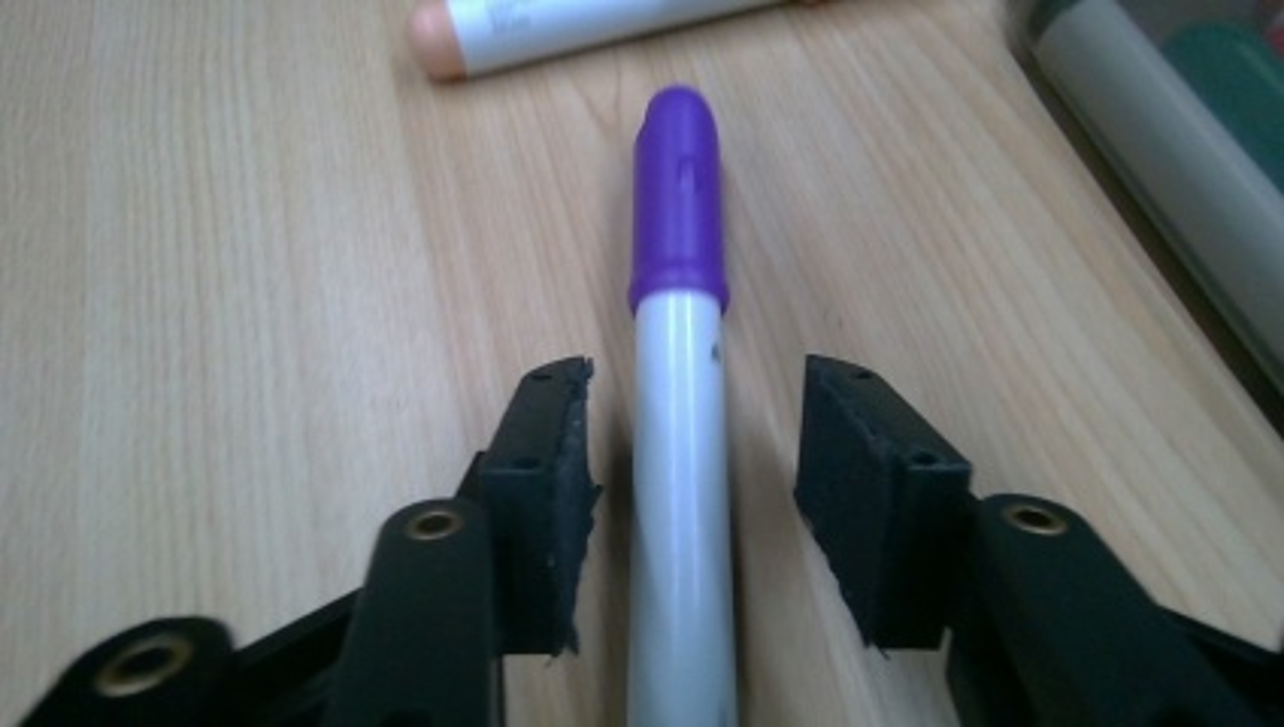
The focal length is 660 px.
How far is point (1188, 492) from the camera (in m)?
0.114
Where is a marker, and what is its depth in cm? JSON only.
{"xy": [679, 640], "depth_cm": 9.2}
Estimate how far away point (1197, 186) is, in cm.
12.2
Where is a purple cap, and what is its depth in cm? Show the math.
Position in the image: (676, 152)
Edges: (672, 89), (679, 289)
Span in pixels = √((679 - 672)² + (289 - 89)²) = 200 px
True span ≈ 3.6 cm
Depth = focal length × true span / span in pixels = 660 × 3.6 / 200 = 11.9 cm
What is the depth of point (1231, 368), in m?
0.124
